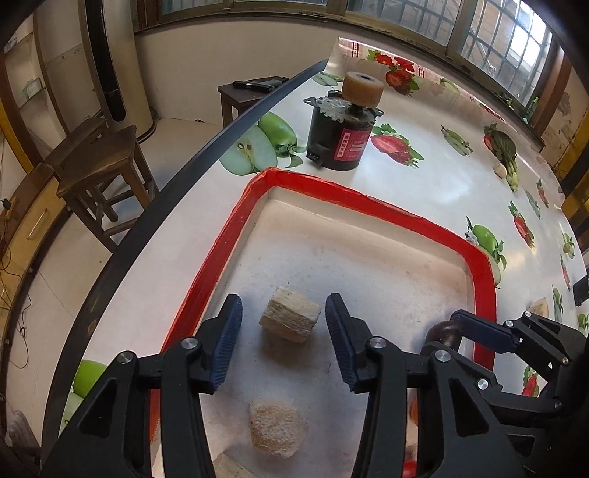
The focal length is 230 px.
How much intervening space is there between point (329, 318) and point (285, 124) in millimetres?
189

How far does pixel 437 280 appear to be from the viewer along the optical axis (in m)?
0.15

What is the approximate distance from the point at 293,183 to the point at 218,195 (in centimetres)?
5.4

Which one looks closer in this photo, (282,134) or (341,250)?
(341,250)

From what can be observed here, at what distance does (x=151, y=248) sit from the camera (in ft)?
0.41

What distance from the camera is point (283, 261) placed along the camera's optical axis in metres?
0.15

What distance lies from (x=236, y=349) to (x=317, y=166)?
0.561 feet

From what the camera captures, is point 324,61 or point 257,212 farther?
point 324,61

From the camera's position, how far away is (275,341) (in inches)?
4.88

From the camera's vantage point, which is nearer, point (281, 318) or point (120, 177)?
point (281, 318)

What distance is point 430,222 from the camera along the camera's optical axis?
0.471 ft

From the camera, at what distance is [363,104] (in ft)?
0.50

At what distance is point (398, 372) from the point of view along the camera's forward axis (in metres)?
0.06

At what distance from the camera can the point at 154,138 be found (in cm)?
142.2

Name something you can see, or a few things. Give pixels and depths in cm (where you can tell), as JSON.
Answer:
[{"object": "beige chunk", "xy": [290, 319], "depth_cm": 11.0}, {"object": "red fruit", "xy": [409, 467]}, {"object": "red-rimmed white tray", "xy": [372, 200], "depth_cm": 14.8}, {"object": "tan wheel", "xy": [362, 91], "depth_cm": 14.3}]

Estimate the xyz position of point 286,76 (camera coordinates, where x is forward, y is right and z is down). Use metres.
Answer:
(1.056, 0.023, -0.946)

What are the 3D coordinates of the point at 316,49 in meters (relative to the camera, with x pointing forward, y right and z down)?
(0.860, 0.177, -1.006)

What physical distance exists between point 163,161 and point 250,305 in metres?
1.50
